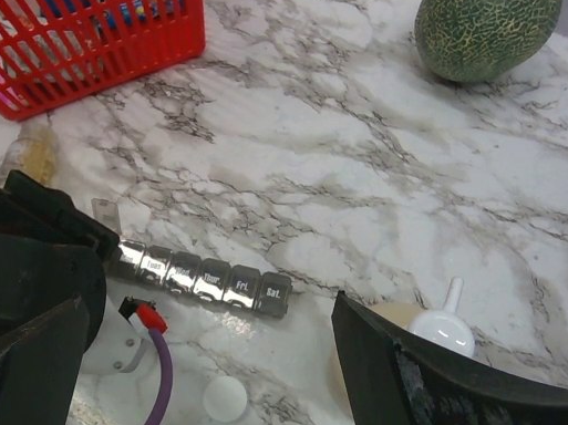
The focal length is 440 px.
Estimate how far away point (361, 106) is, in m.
0.472
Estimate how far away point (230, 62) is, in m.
0.516
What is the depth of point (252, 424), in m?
0.373
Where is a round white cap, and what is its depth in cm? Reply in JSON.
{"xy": [225, 394], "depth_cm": 38.0}
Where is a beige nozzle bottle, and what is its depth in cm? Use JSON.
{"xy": [30, 155], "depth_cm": 45.2}
